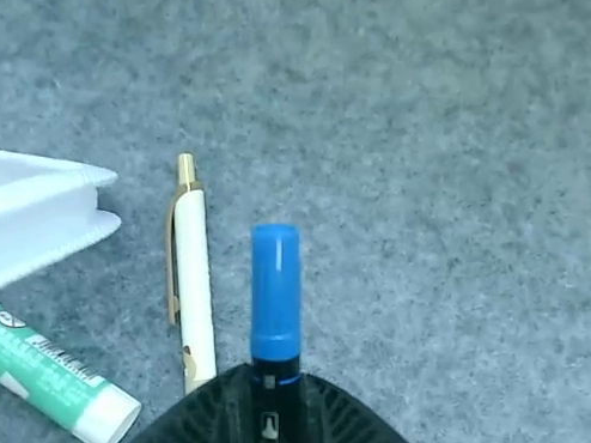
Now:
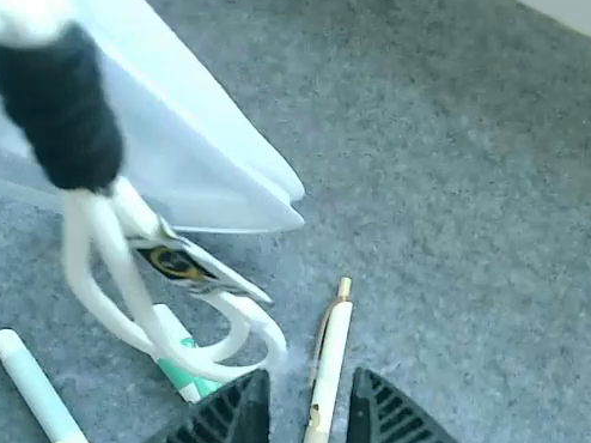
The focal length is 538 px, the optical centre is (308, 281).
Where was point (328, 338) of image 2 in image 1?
[180, 251]
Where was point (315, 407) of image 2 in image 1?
[186, 351]
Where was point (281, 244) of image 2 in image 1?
[86, 130]
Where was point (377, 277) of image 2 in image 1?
[232, 137]
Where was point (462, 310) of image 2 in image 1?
[362, 151]
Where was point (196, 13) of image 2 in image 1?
out of view
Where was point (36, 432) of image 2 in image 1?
out of view
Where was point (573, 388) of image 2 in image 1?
[535, 217]
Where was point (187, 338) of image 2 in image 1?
out of view
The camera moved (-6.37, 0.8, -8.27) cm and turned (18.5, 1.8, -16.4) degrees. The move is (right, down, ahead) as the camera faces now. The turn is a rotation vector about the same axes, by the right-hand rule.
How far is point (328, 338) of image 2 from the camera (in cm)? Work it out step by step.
Same point in image 1: (180, 251)
Lens distortion: small
Corrected for the turn = (180, 251) rotated by (-18.5, -1.8, 16.4) degrees = (148, 387)
Disparity in x = 148 - 328 = -180 px
Pixels from centre = 148 - 308 = -160 px
Depth = (focal length · move right - pixels from centre · move ahead) / disparity = (538 · (-6.37) - (-160) · (-8.27)) / (-180) = (-3427.06 - 1323.2) / (-180) = -4750.26 / (-180) = 26.4 cm
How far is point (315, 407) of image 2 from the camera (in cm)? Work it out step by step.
Same point in image 1: (186, 351)
Lens distortion: small
Corrected for the turn = (186, 351) rotated by (-18.5, -1.8, 16.4) degrees = (114, 495)
Disparity in x = 114 - 315 = -201 px
Pixels from centre = 114 - 308 = -194 px
Depth = (focal length · move right - pixels from centre · move ahead) / disparity = (538 · (-6.37) - (-194) · (-8.27)) / (-201) = (-3427.06 - 1604.38) / (-201) = -5031.44 / (-201) = 25.0 cm
